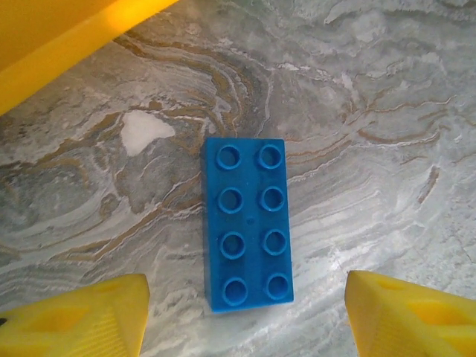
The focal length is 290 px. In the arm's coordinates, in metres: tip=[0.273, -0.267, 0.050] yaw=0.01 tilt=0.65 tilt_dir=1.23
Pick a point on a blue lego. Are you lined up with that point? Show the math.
Blue lego: pixel (247, 243)
Spot straight below the gripper: (236, 281)
Offset right in the picture ≈ 0.004 m
Offset up in the picture ≈ 0.013 m
Picture right, in the arm's axes = (cos(yaw), sin(yaw)) = (cos(0.01), sin(0.01)) = (1.000, 0.010)
Picture up, in the arm's axes = (-sin(yaw), cos(yaw)) = (-0.010, 1.000)
Move = offset right * picture right + offset up * picture up = 0.004 * (1.000, 0.010) + 0.013 * (-0.010, 1.000) = (0.004, 0.013) m
Target = tip + move = (0.273, -0.267) + (0.004, 0.013) = (0.277, -0.254) m
Length of the move = sqrt(0.004^2 + 0.013^2) = 0.014 m
Lined up (within 0.02 m)? 0.014 < 0.02, so yes
